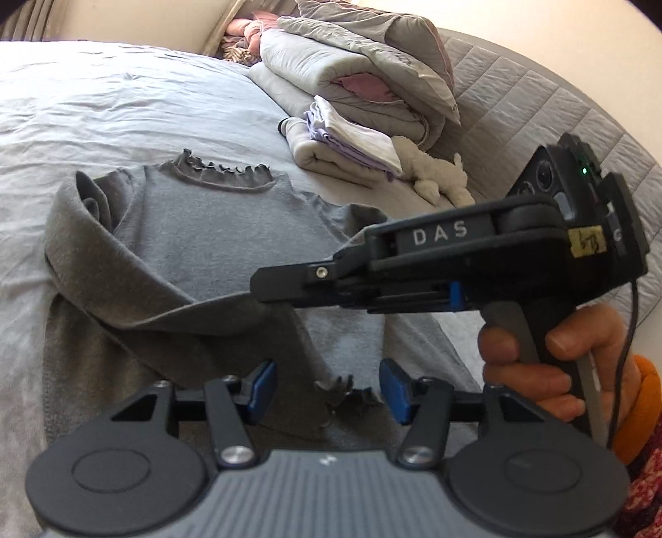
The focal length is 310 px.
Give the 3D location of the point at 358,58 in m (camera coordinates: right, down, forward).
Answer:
(0.085, -0.628, 0.658)

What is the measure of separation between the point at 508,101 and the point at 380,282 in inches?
45.94

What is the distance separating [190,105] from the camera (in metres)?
0.516

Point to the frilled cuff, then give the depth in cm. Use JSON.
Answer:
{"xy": [337, 391], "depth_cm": 20.1}

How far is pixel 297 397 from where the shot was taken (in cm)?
19.6

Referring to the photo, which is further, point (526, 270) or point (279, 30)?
point (279, 30)

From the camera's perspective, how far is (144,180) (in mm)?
284

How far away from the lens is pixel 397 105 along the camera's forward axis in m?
0.816

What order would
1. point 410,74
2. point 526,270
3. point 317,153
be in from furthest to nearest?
point 410,74 → point 317,153 → point 526,270

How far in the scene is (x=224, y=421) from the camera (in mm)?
77

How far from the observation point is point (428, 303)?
15.9 centimetres

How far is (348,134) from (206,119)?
273mm

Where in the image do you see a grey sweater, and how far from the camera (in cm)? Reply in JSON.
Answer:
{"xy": [199, 232], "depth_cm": 27.4}

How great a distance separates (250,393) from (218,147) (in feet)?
1.446

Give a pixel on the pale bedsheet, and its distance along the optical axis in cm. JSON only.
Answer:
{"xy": [103, 104], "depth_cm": 36.7}

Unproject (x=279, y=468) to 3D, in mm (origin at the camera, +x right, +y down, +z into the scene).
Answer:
(-10, 38, 59)

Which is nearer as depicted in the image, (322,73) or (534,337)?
(534,337)

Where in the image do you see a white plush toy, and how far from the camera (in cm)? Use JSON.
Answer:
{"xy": [439, 174], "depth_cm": 78.6}

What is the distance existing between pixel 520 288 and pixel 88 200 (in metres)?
0.310

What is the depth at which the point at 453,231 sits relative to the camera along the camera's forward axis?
104 millimetres

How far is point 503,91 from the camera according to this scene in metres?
0.833
